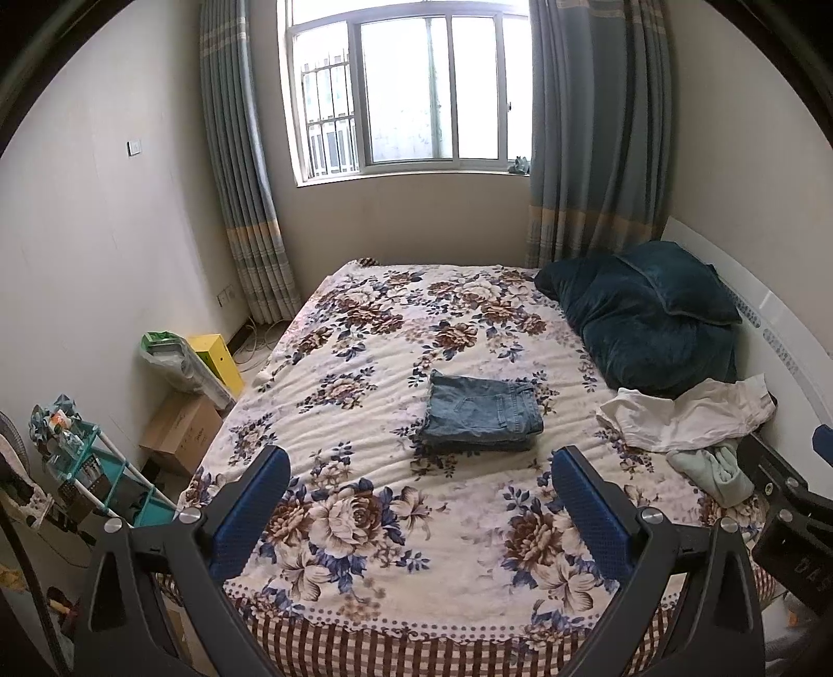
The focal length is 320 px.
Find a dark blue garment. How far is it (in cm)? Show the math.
Position in the image: (469, 412)
Endpoints: (428, 407), (542, 423)
Apparent span = sqrt((542 - 428)^2 + (423 - 407)^2) = 115 px
Physical span ≈ 32.7 cm
Distance = focal length * physical span / apparent span = 320 * 32.7 / 115 = 91.0 cm
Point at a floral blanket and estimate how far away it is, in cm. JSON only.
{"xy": [394, 558], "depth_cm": 64.2}
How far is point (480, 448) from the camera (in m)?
0.880
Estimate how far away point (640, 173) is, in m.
1.339
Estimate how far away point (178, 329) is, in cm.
161.5
